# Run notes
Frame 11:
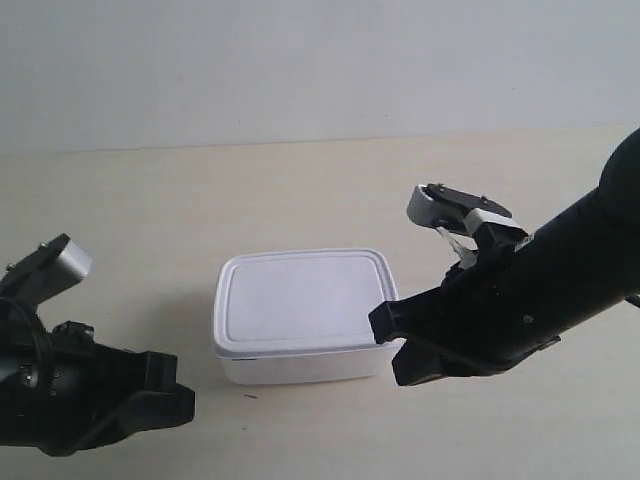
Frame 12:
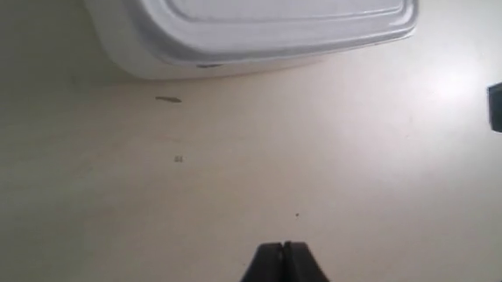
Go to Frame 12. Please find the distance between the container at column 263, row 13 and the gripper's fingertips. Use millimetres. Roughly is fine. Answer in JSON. {"result_mm": 123}
